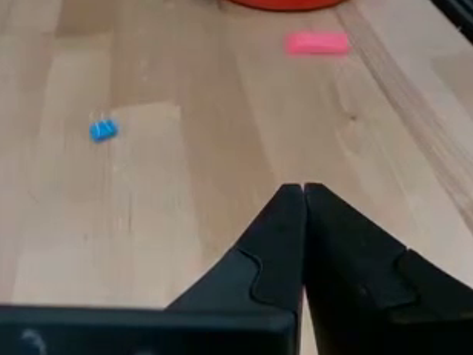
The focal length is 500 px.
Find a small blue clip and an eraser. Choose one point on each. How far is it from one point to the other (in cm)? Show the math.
Small blue clip: at (105, 126), depth ≈ 32.9 cm
Eraser: at (306, 42), depth ≈ 40.2 cm
Gap across the image ≈ 15.8 cm
Depth gap = 40.2 - 32.9 = 7.3 cm
Straight-line distance = √(gap across the image² + depth gap²) = √(15.8² + 7.3²) = 17.4 cm
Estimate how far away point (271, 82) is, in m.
0.367
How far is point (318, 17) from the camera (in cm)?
43.4
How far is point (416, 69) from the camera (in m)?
0.375
